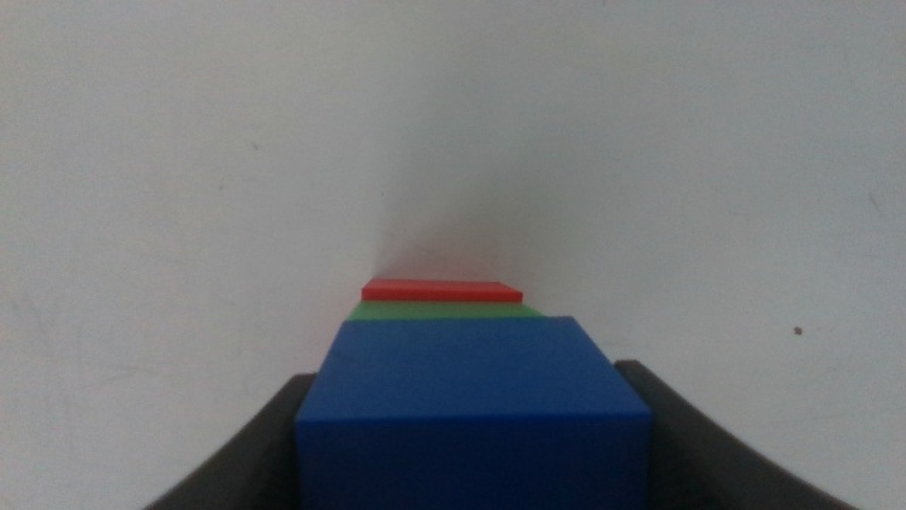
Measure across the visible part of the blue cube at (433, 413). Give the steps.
Physical span ≈ 5.3 cm
Endpoints: (297, 413), (649, 413)
Span in pixels = 649 - 297 = 352 px
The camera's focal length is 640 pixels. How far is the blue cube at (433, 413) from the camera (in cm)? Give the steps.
Distance from the camera = focal length · physical span / span in pixels = 640 · 5.3 / 352 = 9.6 cm
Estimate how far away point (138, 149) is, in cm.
23.4
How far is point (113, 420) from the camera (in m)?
0.236
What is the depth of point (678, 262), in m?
0.258
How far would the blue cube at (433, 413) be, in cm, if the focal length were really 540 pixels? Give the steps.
Distance from the camera = focal length · physical span / span in pixels = 540 · 5.3 / 352 = 8.1 cm
